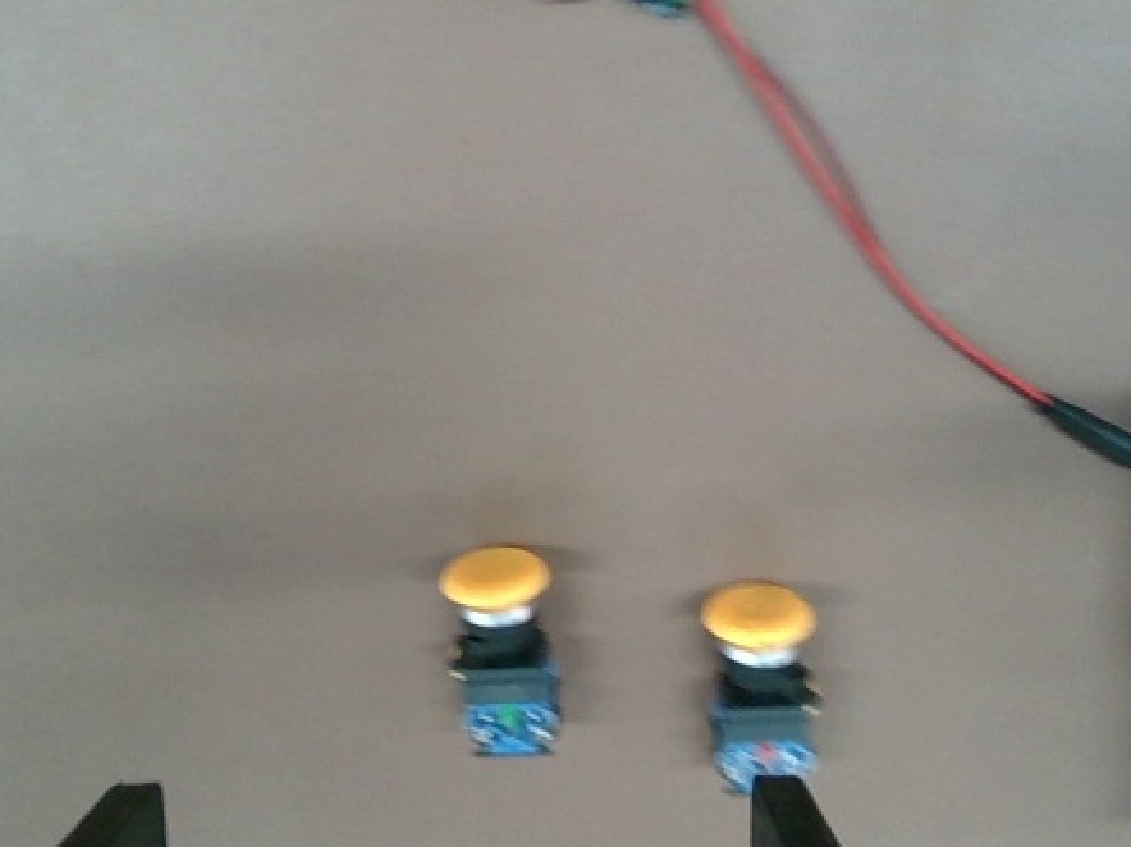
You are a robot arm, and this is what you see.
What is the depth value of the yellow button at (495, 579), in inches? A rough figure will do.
15 in
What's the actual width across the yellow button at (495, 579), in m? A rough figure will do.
0.04 m
